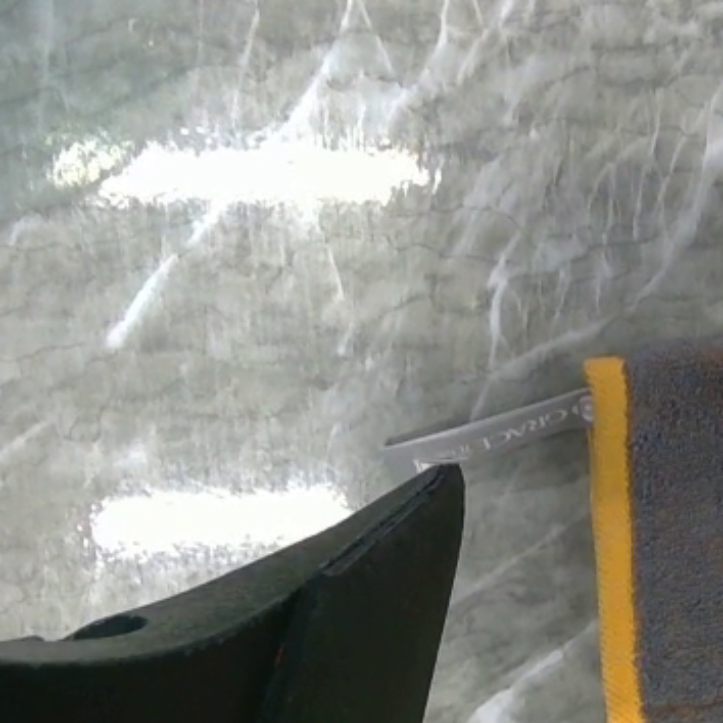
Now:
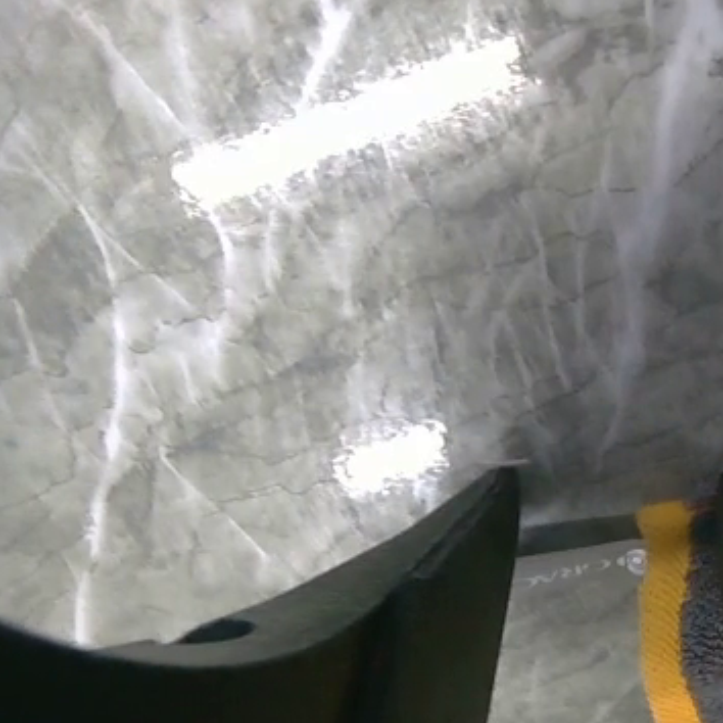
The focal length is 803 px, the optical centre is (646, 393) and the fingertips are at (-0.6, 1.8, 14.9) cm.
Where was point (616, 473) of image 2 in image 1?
[643, 318]
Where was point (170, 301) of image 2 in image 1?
[378, 59]
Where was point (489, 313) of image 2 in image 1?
[604, 161]
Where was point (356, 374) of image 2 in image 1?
[490, 169]
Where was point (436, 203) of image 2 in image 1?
[600, 71]
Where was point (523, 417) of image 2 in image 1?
[595, 249]
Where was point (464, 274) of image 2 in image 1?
[599, 127]
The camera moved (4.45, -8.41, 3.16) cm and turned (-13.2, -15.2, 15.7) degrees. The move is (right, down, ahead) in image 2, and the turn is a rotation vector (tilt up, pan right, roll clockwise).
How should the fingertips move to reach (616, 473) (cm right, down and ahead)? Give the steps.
Same point in image 1: (643, 318)
Lens distortion: small
With the camera's turn undone = (643, 318) rotated by (13.2, 15.2, -15.7) degrees = (815, 93)
Parallax in y = 93 − 473 = -380 px
Pixels from centre = 93 − 393 = -300 px
Depth = (focal length × move down − pixels from centre × move ahead) ÷ parallax = (803 × (-8.41) − (-300) × 3.16) ÷ (-380) = (-6753.23 − (-948)) ÷ (-380) = -5805.23 ÷ (-380) = 15.3 cm
Right of the camera = (x − centre x) × depth ÷ focal length = (616 − 646) × 15.3 ÷ 803 = -0.6 cm
Down from the camera = (y − centre y) × depth ÷ focal length = (473 − 393) × 15.3 ÷ 803 = 1.5 cm
From the fingertips = (right, down, depth) − fingertips = (-0.6, 1.5, 15.3) − (-0.6, 1.8, 14.9) = (0.0, -0.3, 0.4) cm
Is that point where the fingertips would close? yes
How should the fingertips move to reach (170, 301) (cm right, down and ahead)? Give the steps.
Same point in image 1: (378, 59)
Lens distortion: small
With the camera's turn undone = (378, 59) rotated by (13.2, 15.2, -15.7) degrees = (472, -85)
Parallax in y = -85 − 301 = -386 px
Pixels from centre = -85 − 393 = -478 px
Depth = (focal length × move down − pixels from centre × move ahead) ÷ parallax = (803 × (-8.41) − (-478) × 3.16) ÷ (-386) = (-6753.23 − (-1510.48)) ÷ (-386) = -5242.75 ÷ (-386) = 13.6 cm
Right of the camera = (x − centre x) × depth ÷ focal length = (170 − 646) × 13.6 ÷ 803 = -8.1 cm
Down from the camera = (y − centre y) × depth ÷ focal length = (301 − 393) × 13.6 ÷ 803 = -1.6 cm
From the fingertips = (right, down, depth) − fingertips = (-8.1, -1.6, 13.6) − (-0.6, 1.8, 14.9) = (-7.5, -3.4, -1.3) cm
Is that point where the fingertips would close? no
